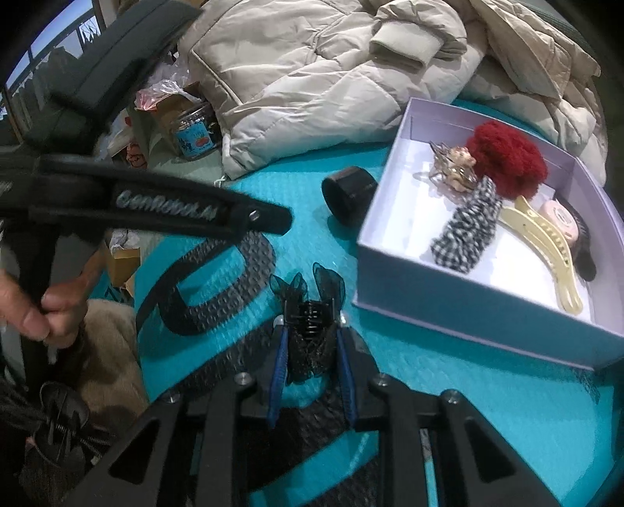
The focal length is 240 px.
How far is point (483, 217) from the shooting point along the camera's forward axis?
0.12 m

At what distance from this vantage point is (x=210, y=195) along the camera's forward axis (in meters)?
0.07

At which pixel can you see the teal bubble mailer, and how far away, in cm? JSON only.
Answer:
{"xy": [488, 390], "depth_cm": 9.7}

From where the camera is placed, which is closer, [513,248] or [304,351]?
[304,351]

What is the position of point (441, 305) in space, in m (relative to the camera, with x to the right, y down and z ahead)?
(0.064, 0.017, 0.103)

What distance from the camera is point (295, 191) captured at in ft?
0.70

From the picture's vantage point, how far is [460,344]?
117 mm

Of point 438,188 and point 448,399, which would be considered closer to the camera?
point 448,399

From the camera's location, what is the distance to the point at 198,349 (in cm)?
14.1

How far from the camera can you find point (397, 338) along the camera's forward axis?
0.420 feet

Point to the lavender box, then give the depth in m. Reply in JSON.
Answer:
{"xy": [468, 316], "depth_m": 0.100}

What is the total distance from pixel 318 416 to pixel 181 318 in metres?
0.12

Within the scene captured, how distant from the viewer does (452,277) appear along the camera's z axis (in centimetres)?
8.3

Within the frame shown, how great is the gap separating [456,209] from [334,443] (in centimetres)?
15.5

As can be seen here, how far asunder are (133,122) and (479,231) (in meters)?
1.12

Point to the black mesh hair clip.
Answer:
(308, 312)

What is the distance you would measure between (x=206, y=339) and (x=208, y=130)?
13.05 inches

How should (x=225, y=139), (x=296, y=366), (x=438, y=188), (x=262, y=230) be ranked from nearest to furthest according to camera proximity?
1. (x=296, y=366)
2. (x=262, y=230)
3. (x=438, y=188)
4. (x=225, y=139)

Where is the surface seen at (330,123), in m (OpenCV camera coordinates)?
(0.020, -0.146, 0.206)

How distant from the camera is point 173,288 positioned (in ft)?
0.56
